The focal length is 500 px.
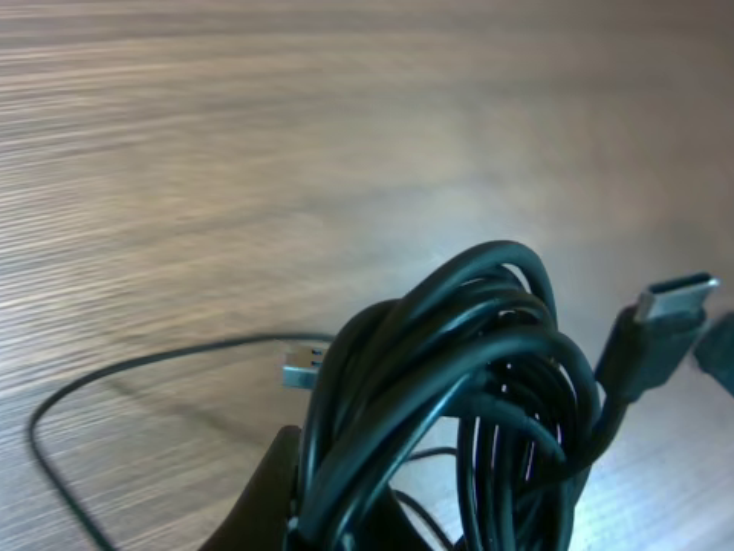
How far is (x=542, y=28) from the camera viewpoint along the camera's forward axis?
35.8 cm

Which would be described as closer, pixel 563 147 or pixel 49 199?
pixel 49 199

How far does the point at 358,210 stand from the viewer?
28.3 centimetres

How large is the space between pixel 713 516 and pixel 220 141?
44.3 centimetres

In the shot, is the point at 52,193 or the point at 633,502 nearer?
the point at 52,193

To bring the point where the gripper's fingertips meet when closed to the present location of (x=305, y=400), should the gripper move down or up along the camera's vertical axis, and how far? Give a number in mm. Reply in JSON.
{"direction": "down", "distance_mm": 32}

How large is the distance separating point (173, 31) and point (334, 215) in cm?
12.5

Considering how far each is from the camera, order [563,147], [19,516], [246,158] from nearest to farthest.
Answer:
1. [19,516]
2. [246,158]
3. [563,147]

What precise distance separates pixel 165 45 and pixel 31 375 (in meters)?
0.17

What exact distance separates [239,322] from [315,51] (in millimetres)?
158

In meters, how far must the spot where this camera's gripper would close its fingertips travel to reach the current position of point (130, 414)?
0.17

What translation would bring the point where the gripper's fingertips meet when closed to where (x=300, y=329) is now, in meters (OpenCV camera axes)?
(-0.026, -0.005, 0.167)

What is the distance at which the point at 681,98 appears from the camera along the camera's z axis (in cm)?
41.9

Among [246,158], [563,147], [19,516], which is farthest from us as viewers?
[563,147]

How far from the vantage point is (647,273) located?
1.261ft

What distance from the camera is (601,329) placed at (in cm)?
35.9

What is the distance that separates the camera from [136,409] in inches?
8.80

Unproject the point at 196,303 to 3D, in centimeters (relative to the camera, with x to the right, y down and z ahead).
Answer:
(-8.5, 1.4, 23.9)

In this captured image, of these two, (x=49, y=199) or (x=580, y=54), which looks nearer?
(x=49, y=199)

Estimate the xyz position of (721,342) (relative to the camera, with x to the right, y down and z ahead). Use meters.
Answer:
(0.098, 0.019, 0.145)

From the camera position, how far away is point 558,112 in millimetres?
358

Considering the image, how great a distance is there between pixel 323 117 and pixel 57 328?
0.17m

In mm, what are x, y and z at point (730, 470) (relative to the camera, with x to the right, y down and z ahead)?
(281, 152, 407)

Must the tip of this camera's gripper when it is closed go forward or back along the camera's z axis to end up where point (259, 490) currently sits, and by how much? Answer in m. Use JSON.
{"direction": "back", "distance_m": 0.028}

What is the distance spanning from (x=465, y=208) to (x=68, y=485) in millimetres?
260

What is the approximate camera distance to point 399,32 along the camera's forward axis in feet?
1.00

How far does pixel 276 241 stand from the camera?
0.26 metres
